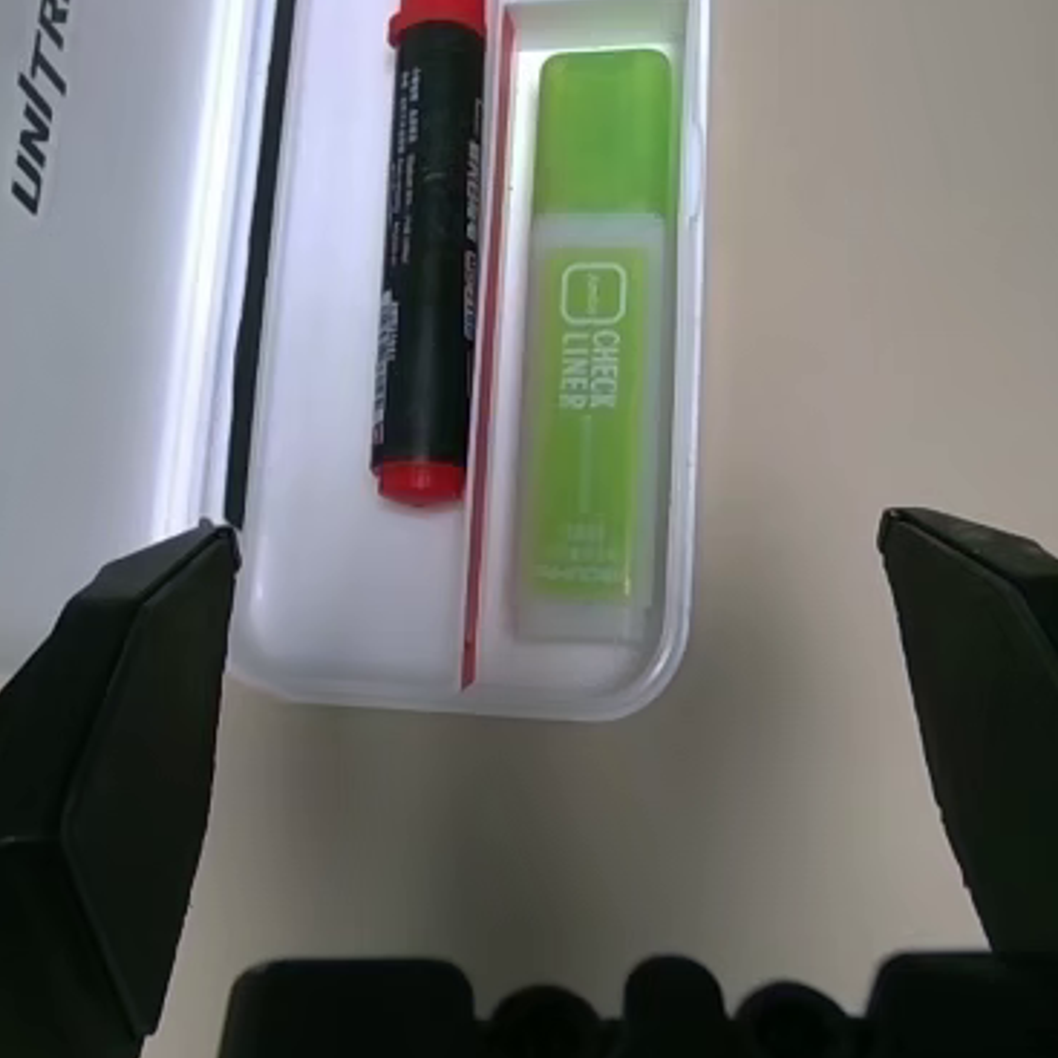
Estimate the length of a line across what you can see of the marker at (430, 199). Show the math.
Physical span: about 1.7 cm
Endpoints: (391, 198), (481, 202)
Span in pixels = sqrt((481 - 391)^2 + (202 - 198)^2) = 90 px
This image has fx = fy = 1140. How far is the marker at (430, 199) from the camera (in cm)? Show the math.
Distance = focal length * physical span / span in pixels = 1140 * 1.7 / 90 = 21.5 cm
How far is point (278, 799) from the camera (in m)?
0.207
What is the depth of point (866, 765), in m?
0.191
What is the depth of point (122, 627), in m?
0.097
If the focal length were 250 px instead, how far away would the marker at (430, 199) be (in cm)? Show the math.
Distance = focal length * physical span / span in pixels = 250 * 1.7 / 90 = 4.7 cm
